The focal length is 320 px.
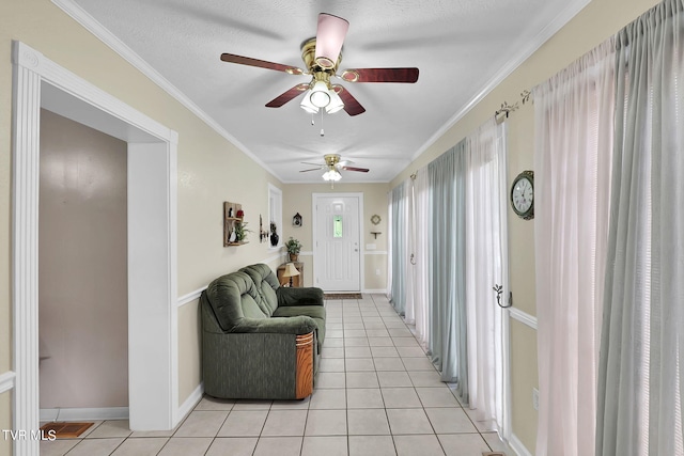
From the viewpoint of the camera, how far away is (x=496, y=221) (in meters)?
2.29

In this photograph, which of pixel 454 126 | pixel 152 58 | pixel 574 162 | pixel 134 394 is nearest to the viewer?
pixel 574 162

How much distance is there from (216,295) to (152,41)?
190 centimetres

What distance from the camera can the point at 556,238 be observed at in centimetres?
156

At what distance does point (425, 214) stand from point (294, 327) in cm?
215

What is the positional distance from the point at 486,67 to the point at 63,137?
10.4ft

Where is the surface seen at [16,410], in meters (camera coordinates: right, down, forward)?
(-1.26, 0.71, 1.22)

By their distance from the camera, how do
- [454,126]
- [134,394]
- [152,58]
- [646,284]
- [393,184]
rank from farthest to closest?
[393,184] > [454,126] > [134,394] > [152,58] > [646,284]

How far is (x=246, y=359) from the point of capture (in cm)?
271

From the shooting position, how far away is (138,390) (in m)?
2.34

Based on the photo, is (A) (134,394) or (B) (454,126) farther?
(B) (454,126)

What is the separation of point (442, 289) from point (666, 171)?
231 centimetres

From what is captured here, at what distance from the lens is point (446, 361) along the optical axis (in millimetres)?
3027

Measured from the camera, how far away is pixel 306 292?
444 cm

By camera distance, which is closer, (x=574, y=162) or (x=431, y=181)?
(x=574, y=162)

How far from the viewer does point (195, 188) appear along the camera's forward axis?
9.07 ft

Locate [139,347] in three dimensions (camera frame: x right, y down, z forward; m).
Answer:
(-1.49, 0.88, 2.33)

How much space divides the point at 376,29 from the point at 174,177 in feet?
5.81

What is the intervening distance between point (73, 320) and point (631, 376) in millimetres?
3448

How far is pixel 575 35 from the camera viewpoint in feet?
4.94

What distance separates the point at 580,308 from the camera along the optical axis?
4.60 feet

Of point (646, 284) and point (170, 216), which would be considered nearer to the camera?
point (646, 284)

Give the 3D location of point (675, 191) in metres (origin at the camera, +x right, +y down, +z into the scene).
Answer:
(1.05, -0.11, 0.99)
